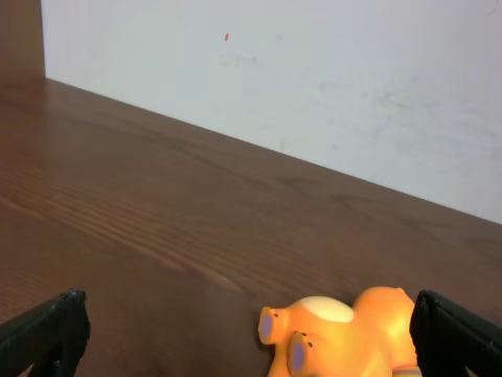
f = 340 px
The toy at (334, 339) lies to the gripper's right.
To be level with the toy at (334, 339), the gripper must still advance 8.1 centimetres.
